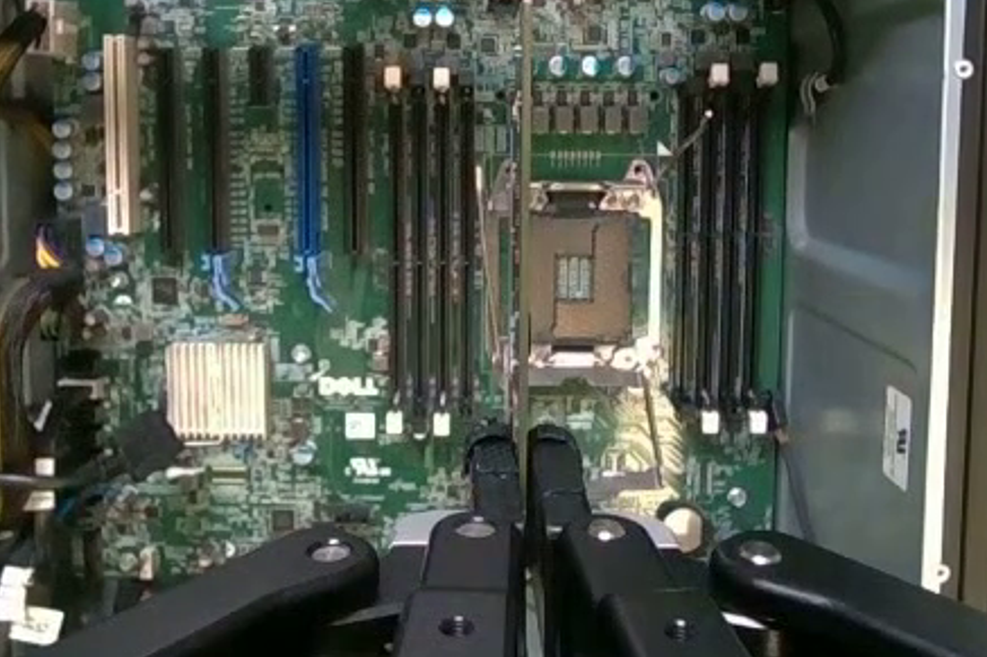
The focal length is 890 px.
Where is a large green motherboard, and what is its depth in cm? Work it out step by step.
Position in the image: (294, 129)
Edges: (87, 261), (783, 207)
Size in the image = √((783 − 87)² + (261 − 207)²) = 698 px
Physical size ≈ 30.6 cm
Depth = focal length × physical size / size in the image = 890 × 30.6 / 698 = 39.0 cm
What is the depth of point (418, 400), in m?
0.394
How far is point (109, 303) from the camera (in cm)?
40.0
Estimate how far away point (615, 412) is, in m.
0.395
